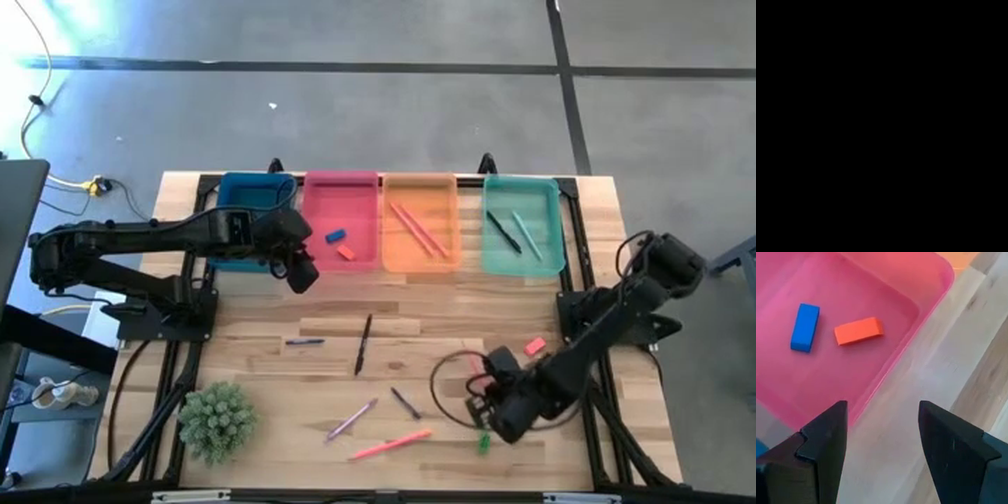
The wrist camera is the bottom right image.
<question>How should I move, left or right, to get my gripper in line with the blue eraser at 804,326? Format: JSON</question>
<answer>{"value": "left"}</answer>
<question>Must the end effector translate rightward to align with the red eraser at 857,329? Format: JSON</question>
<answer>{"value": false}</answer>
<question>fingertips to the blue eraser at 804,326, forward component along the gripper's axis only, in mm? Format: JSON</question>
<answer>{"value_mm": 153}</answer>
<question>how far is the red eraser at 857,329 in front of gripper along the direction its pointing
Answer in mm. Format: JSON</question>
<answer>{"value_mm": 153}</answer>
